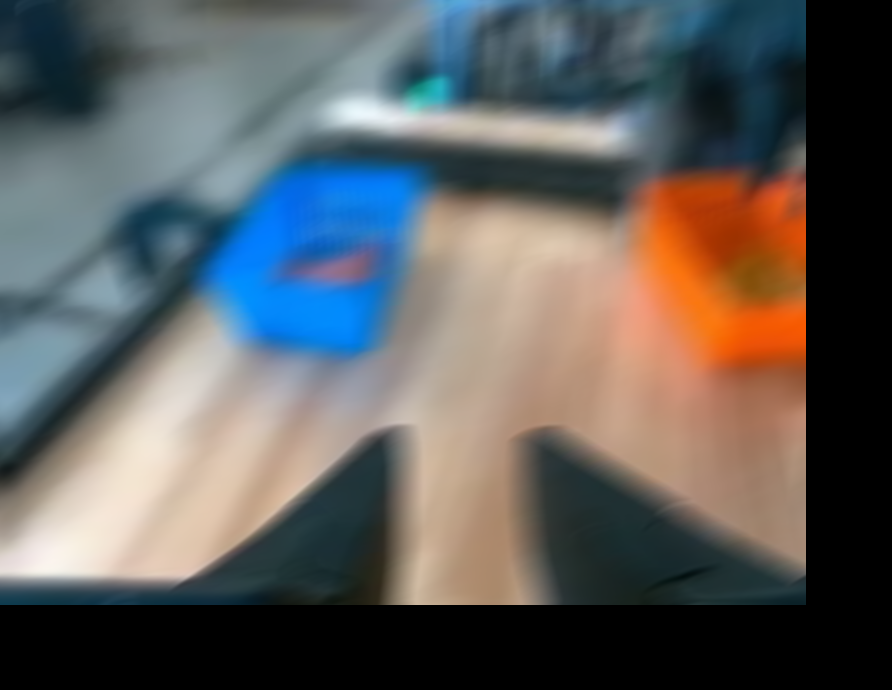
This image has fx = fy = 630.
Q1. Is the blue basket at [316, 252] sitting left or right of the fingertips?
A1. Left

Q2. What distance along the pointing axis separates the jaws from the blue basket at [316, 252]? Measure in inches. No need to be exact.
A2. 16 in

